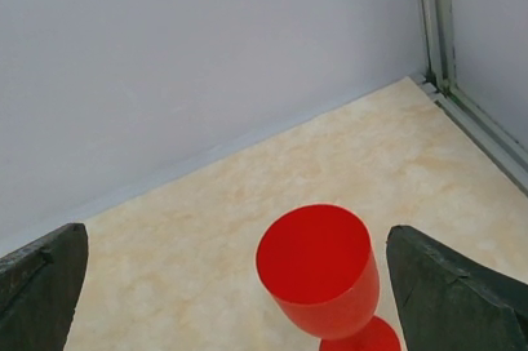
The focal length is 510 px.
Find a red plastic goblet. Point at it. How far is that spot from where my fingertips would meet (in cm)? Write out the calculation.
Where the fingertips would meet: at (237, 236), depth ≈ 14.9 cm
Red plastic goblet: at (315, 254), depth ≈ 39.5 cm
Ahead = object depth - fingertip depth = 39.5 - 14.9 = 24.6 cm
Right of the fingertips ≈ 5.5 cm
Down from the fingertips ≈ 4.8 cm
Straight-line distance = √(ahead² + right² + down²) = √(24.6² + 5.5² + 4.8²) = 25.7 cm
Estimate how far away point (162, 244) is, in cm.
63.9
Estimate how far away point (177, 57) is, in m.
0.639
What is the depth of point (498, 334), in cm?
8.7
